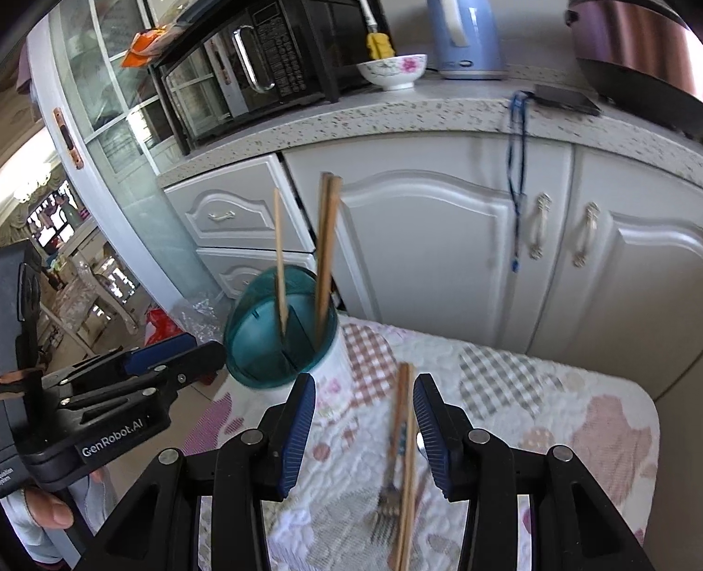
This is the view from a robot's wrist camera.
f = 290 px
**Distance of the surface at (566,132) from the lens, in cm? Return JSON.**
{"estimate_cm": 21.8}

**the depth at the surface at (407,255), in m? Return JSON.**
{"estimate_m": 0.502}

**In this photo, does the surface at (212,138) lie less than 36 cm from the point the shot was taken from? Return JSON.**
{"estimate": false}

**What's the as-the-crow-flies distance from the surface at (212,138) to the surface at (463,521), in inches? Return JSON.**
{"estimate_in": 36.1}

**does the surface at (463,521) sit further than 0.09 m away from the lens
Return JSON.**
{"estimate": true}

